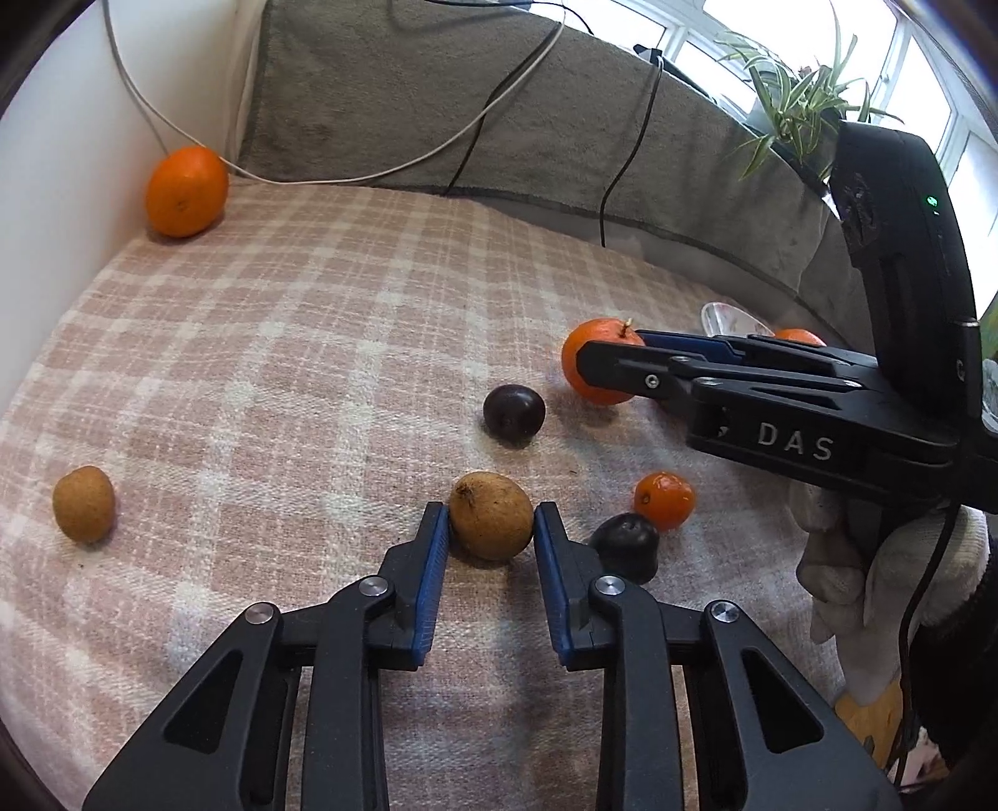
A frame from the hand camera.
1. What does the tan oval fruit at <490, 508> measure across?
Approx. 2.6cm
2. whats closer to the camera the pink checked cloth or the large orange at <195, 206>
The pink checked cloth
